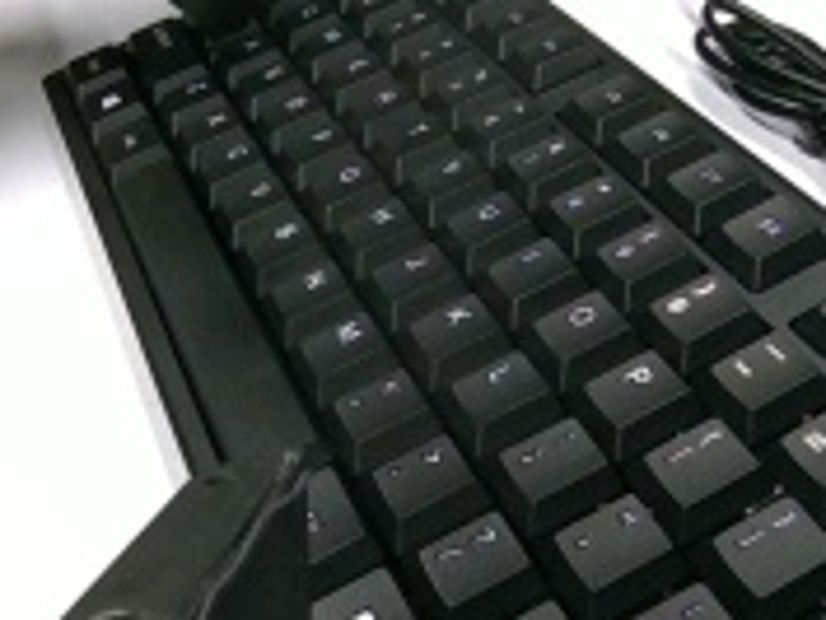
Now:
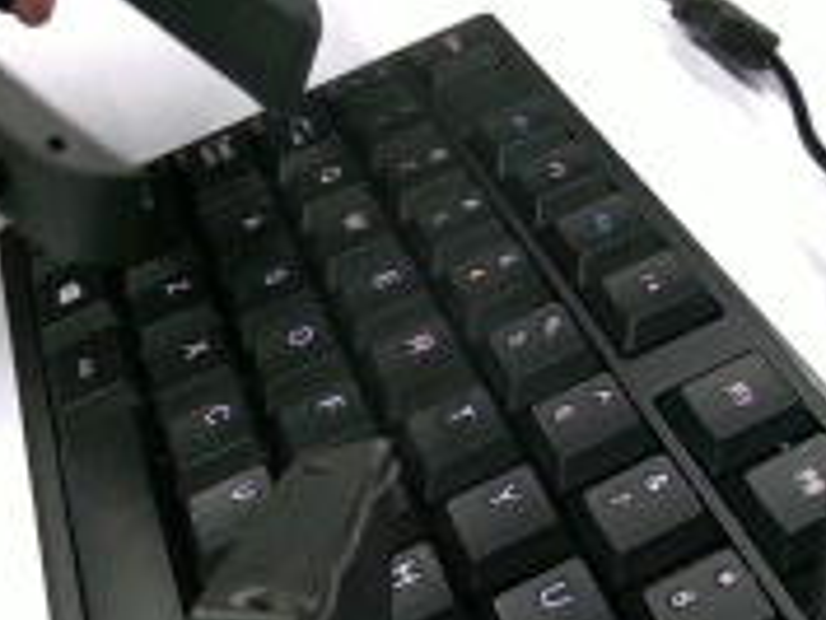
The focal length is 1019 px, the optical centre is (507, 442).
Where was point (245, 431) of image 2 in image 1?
[258, 160]
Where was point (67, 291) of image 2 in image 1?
[108, 100]
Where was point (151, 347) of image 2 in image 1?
[181, 124]
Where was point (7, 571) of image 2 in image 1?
[73, 291]
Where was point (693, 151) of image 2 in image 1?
[586, 0]
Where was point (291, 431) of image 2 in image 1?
[293, 155]
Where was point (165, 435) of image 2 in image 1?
[196, 173]
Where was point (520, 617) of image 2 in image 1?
[465, 226]
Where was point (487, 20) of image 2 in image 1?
out of view
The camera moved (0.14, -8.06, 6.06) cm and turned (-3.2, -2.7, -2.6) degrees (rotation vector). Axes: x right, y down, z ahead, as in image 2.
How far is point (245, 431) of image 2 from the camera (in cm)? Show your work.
Same point in image 1: (258, 160)
Lens distortion: small
Corrected for the turn = (258, 160) rotated by (3.2, 2.7, 2.6) degrees = (319, 91)
Disparity in y = 91 - 431 = -340 px
Pixels from centre = 91 - 442 = -351 px
Depth = (focal length * move down - pixels from centre * move ahead) / disparity = (1019 * (-8.06) - (-351) * 6.06) / (-340) = (-8213.14 - (-2127.06)) / (-340) = -6086.08 / (-340) = 17.9 cm
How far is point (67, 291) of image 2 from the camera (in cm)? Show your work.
Same point in image 1: (108, 100)
Lens distortion: small
Corrected for the turn = (108, 100) rotated by (3.2, 2.7, 2.6) degrees = (172, 25)
Disparity in y = 25 - 291 = -266 px
Pixels from centre = 25 - 442 = -417 px
Depth = (focal length * move down - pixels from centre * move ahead) / disparity = (1019 * (-8.06) - (-417) * 6.06) / (-266) = (-8213.14 - (-2527.02)) / (-266) = -5686.12 / (-266) = 21.4 cm
